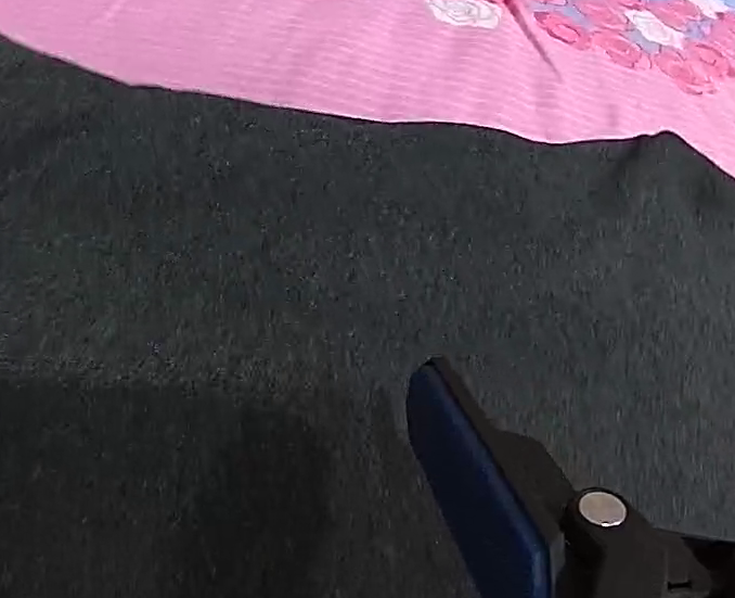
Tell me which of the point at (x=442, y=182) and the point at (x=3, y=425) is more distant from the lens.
The point at (x=442, y=182).

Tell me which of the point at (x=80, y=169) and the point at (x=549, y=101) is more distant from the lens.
The point at (x=549, y=101).

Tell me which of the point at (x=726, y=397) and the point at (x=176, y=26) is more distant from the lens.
The point at (x=176, y=26).

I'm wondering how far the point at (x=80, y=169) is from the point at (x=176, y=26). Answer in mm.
~112 millimeters.

